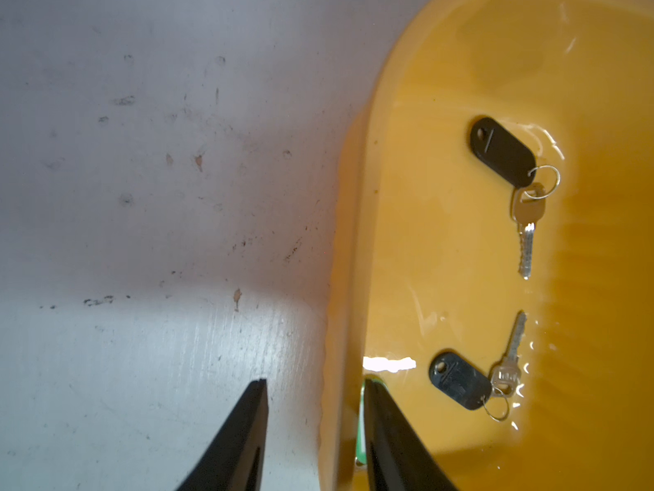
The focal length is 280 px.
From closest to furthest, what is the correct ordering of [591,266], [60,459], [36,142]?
[36,142] < [60,459] < [591,266]

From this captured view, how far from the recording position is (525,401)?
182mm

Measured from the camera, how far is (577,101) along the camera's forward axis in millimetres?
141

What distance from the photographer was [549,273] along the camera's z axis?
0.568 ft

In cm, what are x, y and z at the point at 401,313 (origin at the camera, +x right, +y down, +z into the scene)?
(4.1, 3.5, 15.5)

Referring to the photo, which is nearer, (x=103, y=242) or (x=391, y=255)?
(x=103, y=242)

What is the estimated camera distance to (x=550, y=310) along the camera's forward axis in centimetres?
17.5

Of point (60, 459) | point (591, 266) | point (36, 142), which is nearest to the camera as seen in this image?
point (36, 142)

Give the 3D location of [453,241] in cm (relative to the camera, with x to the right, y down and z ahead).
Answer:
(6.9, -0.2, 15.6)

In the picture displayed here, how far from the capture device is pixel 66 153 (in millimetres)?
106

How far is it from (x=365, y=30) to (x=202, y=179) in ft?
0.325

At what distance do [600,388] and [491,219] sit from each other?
0.324ft

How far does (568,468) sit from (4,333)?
11.24 inches

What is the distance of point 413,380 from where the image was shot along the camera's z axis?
0.164m

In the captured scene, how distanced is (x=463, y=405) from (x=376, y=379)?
0.197 ft

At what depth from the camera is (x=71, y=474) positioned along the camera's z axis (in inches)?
4.98

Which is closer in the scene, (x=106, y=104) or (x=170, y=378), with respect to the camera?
(x=106, y=104)

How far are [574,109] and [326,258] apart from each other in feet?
0.471

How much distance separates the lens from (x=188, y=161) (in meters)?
0.118

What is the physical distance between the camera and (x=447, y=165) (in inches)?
5.78

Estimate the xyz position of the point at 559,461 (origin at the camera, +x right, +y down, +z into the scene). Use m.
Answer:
(0.131, 0.114, 0.164)

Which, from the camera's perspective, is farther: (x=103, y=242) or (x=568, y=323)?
(x=568, y=323)

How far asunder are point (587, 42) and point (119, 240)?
0.205 meters
